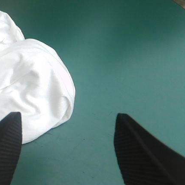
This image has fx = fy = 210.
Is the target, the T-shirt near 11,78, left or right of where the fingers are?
left

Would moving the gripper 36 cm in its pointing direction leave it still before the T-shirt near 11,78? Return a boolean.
false

